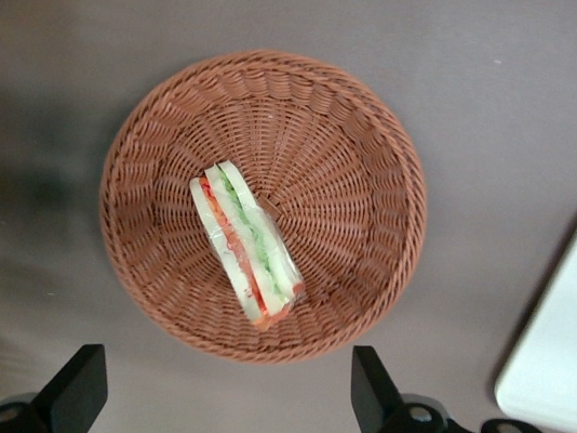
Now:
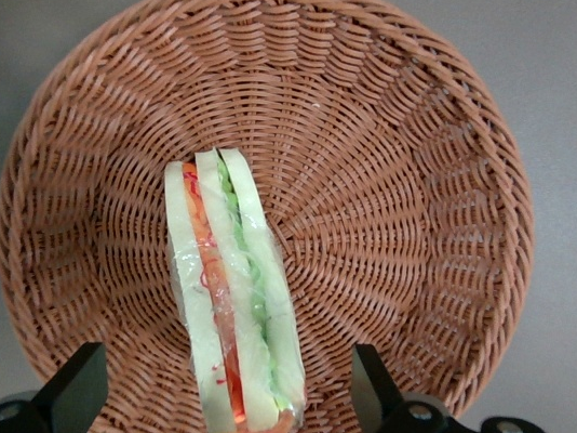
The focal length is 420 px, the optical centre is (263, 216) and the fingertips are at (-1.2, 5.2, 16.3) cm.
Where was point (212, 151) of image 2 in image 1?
[215, 165]
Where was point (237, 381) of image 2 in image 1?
[258, 294]
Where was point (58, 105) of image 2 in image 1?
[129, 145]
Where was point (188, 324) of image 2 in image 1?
[226, 270]
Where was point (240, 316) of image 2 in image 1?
[252, 260]
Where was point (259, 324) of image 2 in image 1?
[263, 262]
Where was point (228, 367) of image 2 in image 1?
[252, 288]
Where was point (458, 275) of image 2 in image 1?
[386, 236]
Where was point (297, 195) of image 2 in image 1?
[274, 177]
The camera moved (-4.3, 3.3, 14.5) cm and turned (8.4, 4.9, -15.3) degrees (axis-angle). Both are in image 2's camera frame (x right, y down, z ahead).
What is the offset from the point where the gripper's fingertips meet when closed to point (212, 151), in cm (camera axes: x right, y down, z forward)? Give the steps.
Match in image 1: (215, 165)
Lens distortion: small
With the camera's turn undone = (215, 165) rotated by (-8.4, -4.9, 15.3) degrees = (186, 210)
Disparity in y = 210 - 151 = 59 px
Pixels from centre = 210 - 216 = -6 px
Depth = (focal length * move down - pixels from centre * move ahead) / disparity = (420 * 3.3 - (-6) * 14.5) / 59 = (1386 - (-87)) / 59 = 1473 / 59 = 25.0 cm
Right of the camera = (x - centre x) * depth / focal length = (212 - 263) * 25.0 / 420 = -3.0 cm
Down from the camera = (y - centre y) * depth / focal length = (151 - 216) * 25.0 / 420 = -3.9 cm
From the fingertips = (right, down, depth) - fingertips = (-3.0, -3.9, 25.0) - (-1.2, 5.2, 16.3) = (-1.8, -9.1, 8.7) cm
If I closed now, would that point be between the fingertips? no
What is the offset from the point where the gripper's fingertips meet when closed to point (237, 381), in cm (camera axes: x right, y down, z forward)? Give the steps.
Match in image 1: (258, 294)
Lens distortion: small
With the camera's turn undone = (258, 294) rotated by (-8.4, -4.9, 15.3) degrees = (192, 351)
Disparity in x = 192 - 237 = -45 px
Pixels from centre = 192 - 263 = -71 px
Depth = (focal length * move right - pixels from centre * move ahead) / disparity = (420 * (-4.3) - (-71) * 14.5) / (-45) = (-1806 - (-1029.5)) / (-45) = -776.5 / (-45) = 17.3 cm
Right of the camera = (x - centre x) * depth / focal length = (237 - 263) * 17.3 / 420 = -1.1 cm
Down from the camera = (y - centre y) * depth / focal length = (381 - 216) * 17.3 / 420 = 6.8 cm
From the fingertips = (right, down, depth) - fingertips = (-1.1, 6.8, 17.3) - (-1.2, 5.2, 16.3) = (0.1, 1.6, 1.0) cm
If I closed now, would that point be between the fingertips? maybe
